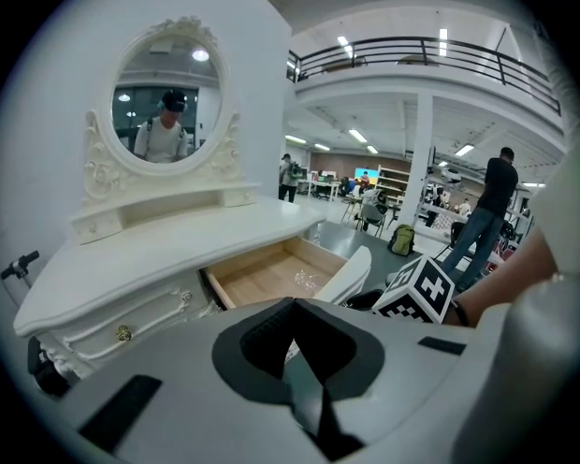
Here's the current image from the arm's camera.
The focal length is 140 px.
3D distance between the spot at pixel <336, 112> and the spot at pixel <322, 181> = 2.27 m
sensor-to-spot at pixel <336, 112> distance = 2.75 m
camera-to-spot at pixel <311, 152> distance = 4.90 m
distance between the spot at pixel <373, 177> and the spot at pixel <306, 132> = 2.88 m
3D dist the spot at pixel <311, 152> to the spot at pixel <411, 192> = 4.22 m
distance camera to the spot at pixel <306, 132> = 4.06 m
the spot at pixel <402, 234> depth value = 1.65 m
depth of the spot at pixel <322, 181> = 4.68 m
